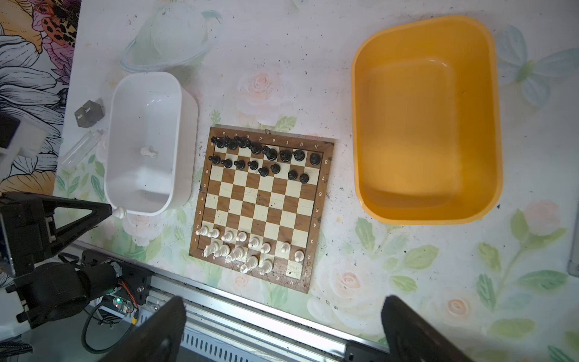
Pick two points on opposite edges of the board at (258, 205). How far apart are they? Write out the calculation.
Actual span ≈ 23.8 cm
Endpoints: (198, 195), (321, 216)
Span in the image = √((321 − 198)² + (216 − 195)²) = 125 px
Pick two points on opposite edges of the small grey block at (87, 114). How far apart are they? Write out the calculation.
Actual span ≈ 6.7 cm
Endpoints: (77, 123), (100, 105)
Span in the image = √((100 − 77)² + (123 − 105)²) = 29 px
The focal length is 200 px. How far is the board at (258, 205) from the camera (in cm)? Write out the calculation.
Distance from the camera = focal length × actual span / span in the image = 200 × 23.8 / 125 = 38.1 cm
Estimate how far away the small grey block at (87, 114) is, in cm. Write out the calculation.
Distance from the camera = focal length × actual span / span in the image = 200 × 6.7 / 29 = 46.2 cm
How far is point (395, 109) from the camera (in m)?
0.324
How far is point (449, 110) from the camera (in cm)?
30.5
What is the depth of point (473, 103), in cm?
27.1
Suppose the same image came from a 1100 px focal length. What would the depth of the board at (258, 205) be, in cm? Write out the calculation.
Distance from the camera = focal length × actual span / span in the image = 1100 × 23.8 / 125 = 209.4 cm
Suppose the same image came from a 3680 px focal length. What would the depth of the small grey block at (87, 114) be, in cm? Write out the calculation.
Distance from the camera = focal length × actual span / span in the image = 3680 × 6.7 / 29 = 850.2 cm
